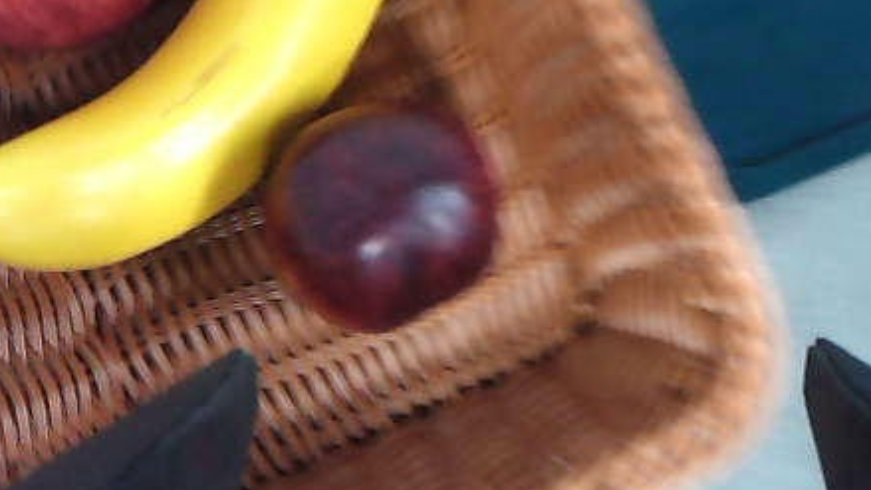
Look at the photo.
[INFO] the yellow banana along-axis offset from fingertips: 0.125 m.
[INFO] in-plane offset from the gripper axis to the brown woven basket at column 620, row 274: 0.024 m right / 0.053 m down.
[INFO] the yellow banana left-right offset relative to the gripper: 0.072 m left.
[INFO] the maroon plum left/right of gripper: Left.
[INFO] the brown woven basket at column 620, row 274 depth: 0.260 m.
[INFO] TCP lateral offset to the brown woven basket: 0.024 m right.
